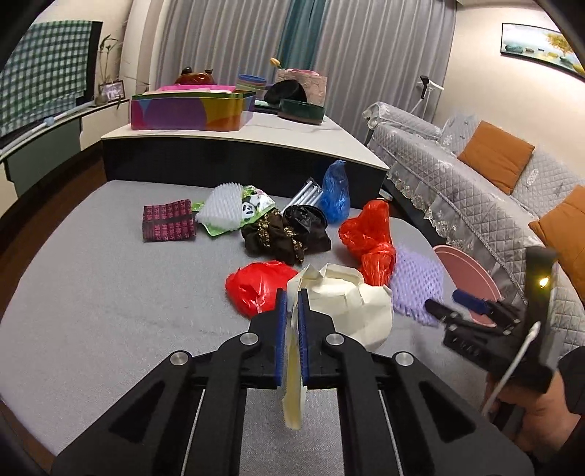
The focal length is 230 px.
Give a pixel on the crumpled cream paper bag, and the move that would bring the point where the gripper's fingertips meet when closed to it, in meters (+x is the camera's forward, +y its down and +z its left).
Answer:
[351,311], offset (0.045, 0.025, -0.048)

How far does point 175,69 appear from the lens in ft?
4.859

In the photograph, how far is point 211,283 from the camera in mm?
237

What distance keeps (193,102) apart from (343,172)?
30.1cm

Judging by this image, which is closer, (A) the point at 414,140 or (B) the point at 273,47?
(A) the point at 414,140

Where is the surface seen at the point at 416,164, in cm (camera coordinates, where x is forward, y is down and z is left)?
(100.6, -39.1, -64.7)

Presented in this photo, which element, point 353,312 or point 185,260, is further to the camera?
point 185,260

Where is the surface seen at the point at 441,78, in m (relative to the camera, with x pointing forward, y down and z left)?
(1.561, -1.738, -1.604)

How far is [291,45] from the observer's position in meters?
1.444

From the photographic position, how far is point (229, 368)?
6.2cm

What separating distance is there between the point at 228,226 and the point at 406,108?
2.434m

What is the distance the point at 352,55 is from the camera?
1.550 metres

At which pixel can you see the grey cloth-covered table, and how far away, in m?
[109, 293], 0.185 m

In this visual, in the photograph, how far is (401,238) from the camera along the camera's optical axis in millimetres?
389

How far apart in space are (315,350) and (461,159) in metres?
1.707

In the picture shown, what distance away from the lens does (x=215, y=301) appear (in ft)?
0.721

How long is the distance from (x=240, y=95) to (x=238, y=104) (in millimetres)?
17

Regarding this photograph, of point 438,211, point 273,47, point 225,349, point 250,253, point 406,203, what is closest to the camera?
point 225,349

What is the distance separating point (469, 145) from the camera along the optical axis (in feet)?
3.627
